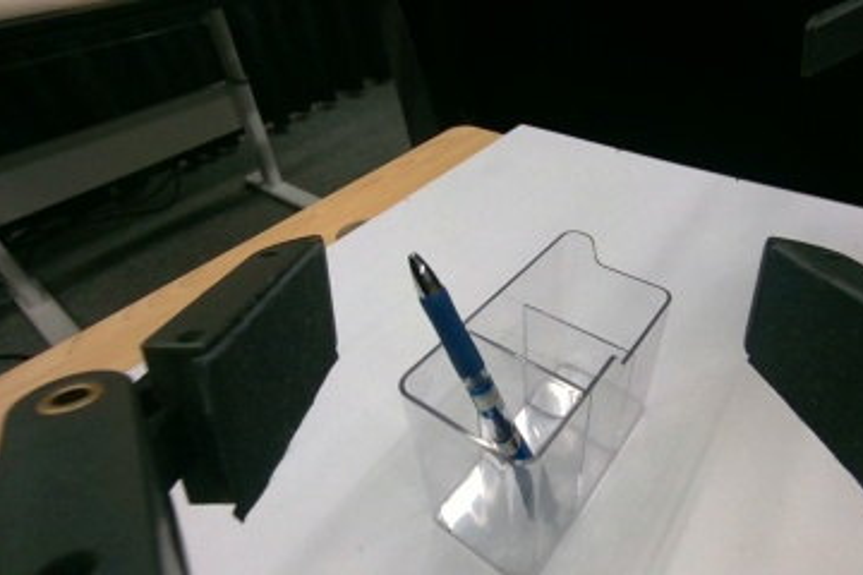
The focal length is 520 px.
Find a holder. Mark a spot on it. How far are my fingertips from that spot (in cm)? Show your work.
Where the fingertips would meet: pixel (550, 317), depth ≈ 11.2 cm
Holder: pixel (564, 329), depth ≈ 25.0 cm
Ahead = object depth - fingertip depth = 25.0 - 11.2 = 13.8 cm
Right of the fingertips ≈ 2.0 cm
Down from the fingertips ≈ 1.4 cm
Total distance = √(ahead² + right² + down²) = √(13.8² + 2.0² + 1.4²) = 14.0 cm
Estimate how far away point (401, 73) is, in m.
1.501
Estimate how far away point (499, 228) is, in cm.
45.5
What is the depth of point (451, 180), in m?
0.523
